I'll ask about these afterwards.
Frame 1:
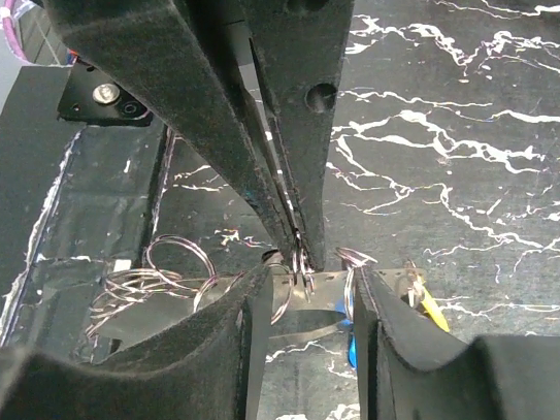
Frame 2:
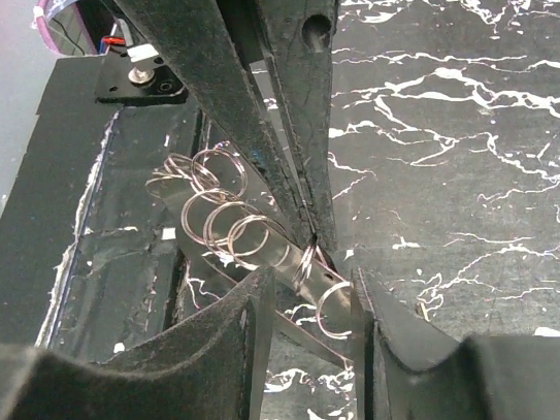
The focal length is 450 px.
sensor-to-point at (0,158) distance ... 34.1 cm
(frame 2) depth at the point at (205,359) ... 7.4 cm
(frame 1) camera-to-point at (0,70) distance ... 39.2 cm
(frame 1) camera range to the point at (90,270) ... 30.3 cm
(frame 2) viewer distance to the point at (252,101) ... 12.4 cm
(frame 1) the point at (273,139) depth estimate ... 12.3 cm
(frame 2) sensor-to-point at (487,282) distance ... 24.8 cm
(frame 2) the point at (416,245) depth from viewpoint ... 26.6 cm
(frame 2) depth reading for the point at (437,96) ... 33.1 cm
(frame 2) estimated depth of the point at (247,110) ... 12.5 cm
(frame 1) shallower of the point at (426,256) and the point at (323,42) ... The point at (323,42)
